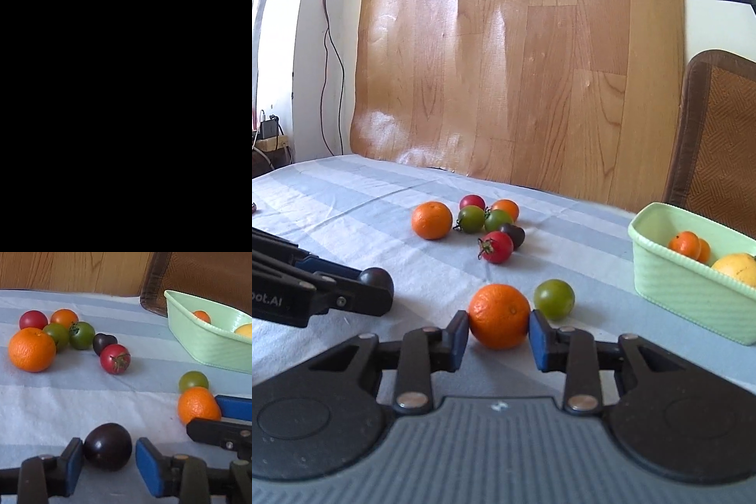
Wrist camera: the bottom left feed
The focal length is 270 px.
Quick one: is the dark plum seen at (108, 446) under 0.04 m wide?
Yes.
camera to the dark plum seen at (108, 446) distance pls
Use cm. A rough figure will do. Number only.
15
